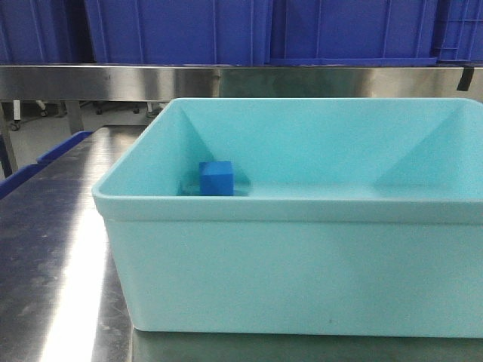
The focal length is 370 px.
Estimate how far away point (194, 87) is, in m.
0.634
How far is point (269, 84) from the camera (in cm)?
62.4
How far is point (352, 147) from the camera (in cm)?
41.6
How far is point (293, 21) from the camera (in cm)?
76.2
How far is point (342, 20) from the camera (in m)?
0.761
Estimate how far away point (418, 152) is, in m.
0.418
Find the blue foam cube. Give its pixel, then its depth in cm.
(216, 178), 37.8 cm
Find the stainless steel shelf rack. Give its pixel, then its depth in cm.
(82, 84), 64.6 cm
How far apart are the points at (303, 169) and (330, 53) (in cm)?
45.2
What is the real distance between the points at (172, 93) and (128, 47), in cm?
14.8
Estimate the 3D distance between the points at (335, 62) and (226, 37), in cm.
23.9
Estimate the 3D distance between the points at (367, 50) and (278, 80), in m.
0.278
